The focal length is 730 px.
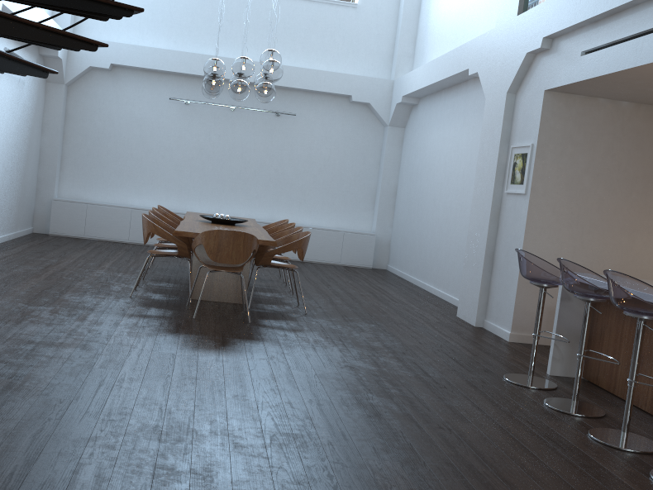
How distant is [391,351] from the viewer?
624cm

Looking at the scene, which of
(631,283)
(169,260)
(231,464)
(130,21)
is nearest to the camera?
(231,464)

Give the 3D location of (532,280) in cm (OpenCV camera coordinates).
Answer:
(155, 27, 559)

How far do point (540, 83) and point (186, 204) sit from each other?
726 cm

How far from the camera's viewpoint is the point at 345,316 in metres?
7.73

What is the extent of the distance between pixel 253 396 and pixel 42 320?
89.0 inches

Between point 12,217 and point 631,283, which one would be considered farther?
point 12,217

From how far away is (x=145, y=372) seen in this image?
4.65 m

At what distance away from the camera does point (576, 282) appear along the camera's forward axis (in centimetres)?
493

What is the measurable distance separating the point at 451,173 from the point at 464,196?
0.69m

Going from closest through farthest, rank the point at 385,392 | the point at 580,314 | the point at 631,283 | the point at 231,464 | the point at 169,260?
the point at 231,464 → the point at 631,283 → the point at 385,392 → the point at 580,314 → the point at 169,260

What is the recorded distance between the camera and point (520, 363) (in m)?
6.44

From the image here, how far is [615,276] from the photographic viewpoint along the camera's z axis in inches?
172

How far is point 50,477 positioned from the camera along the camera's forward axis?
9.65ft

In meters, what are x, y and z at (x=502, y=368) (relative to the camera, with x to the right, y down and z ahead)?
(1.44, 1.02, 6.11)

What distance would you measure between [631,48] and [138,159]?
8.90 m

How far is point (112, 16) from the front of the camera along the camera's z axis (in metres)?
4.35

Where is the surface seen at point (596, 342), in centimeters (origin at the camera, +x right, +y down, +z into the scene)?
(215, 78, 598)

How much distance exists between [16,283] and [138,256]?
350 centimetres

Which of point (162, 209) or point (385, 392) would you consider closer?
point (385, 392)

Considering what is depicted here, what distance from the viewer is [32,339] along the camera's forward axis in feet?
16.8

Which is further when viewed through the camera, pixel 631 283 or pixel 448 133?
pixel 448 133

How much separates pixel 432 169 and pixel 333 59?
3210mm
